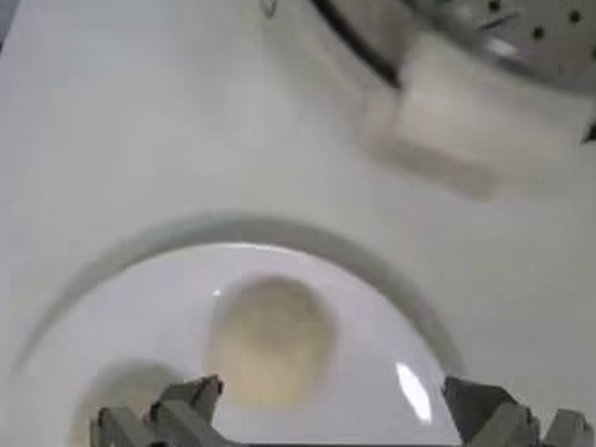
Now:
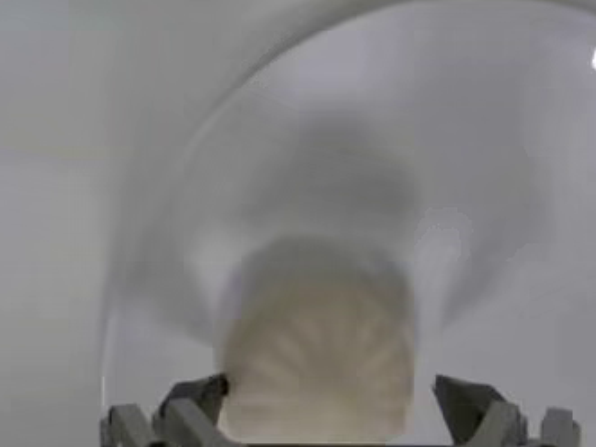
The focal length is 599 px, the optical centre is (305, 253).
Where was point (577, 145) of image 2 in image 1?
[330, 347]
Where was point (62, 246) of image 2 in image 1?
out of view
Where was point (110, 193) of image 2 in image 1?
[37, 300]
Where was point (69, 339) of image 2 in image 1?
out of view
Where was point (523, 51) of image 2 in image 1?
[305, 285]
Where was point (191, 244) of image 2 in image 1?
[75, 346]
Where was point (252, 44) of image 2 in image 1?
[152, 233]
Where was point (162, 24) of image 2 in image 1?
[101, 207]
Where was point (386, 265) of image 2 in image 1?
hidden
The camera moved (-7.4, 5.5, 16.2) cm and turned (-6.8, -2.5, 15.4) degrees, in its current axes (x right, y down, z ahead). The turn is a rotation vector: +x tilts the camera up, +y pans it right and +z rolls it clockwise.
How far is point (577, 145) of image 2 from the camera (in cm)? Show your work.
In image 1: (330, 347)
Lens distortion: small
With the camera's turn undone = (330, 347) rotated by (6.8, 2.5, -15.4) degrees = (370, 263)
Shift in x = 370 − 577 = -207 px
Pixels from centre = 370 − 305 = 65 px
Depth = (focal length × move right − pixels from centre × move ahead) / shift = (599 × (-7.4) − 65 × 16.2) / (-207) = (-4432.6 − 1053) / (-207) = -5485.6 / (-207) = 26.5 cm
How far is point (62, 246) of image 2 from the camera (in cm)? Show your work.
In image 1: out of view, so can't triangulate
Depth ≈ 25.3 cm
